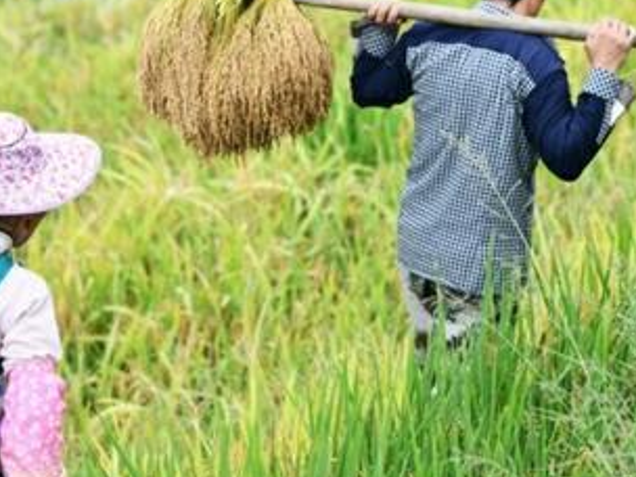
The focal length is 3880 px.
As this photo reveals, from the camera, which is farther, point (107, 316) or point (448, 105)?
point (107, 316)

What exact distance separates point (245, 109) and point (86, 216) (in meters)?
4.34

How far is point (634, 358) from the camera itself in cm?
689

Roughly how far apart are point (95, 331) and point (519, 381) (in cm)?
363

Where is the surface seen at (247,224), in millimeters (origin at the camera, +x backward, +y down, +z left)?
(-10783, -38, 194)

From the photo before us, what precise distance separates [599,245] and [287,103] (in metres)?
2.00

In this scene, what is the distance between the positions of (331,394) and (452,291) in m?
0.59

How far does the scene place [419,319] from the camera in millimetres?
7584

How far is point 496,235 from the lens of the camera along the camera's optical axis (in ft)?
23.7

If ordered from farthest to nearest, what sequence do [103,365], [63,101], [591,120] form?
[63,101] > [103,365] > [591,120]

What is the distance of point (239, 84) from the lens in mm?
6979

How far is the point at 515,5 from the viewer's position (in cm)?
707

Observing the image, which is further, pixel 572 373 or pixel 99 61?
pixel 99 61

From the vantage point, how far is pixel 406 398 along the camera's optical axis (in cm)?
669

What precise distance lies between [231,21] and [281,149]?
4.36 m

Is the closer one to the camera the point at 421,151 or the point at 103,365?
the point at 421,151

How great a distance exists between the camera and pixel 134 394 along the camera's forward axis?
959cm

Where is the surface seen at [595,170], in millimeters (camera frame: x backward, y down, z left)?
(-10809, -189, -772)

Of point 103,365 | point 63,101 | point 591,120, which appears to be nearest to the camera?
point 591,120

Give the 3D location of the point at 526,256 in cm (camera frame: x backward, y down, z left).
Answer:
(-738, 3, -40)

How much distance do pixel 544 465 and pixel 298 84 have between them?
98 centimetres

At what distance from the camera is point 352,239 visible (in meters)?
10.8

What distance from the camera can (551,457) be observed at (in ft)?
21.4
